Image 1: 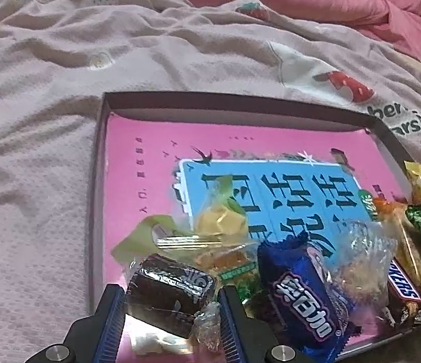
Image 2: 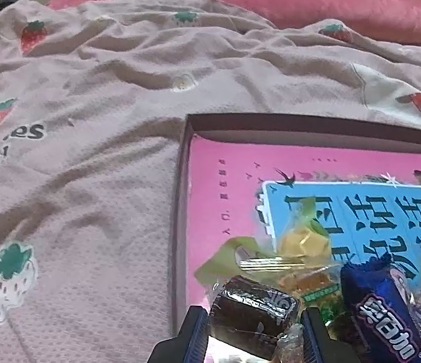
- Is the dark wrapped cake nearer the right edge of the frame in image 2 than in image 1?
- yes
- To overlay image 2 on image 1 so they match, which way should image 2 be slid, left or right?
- left
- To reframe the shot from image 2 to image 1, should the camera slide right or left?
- right
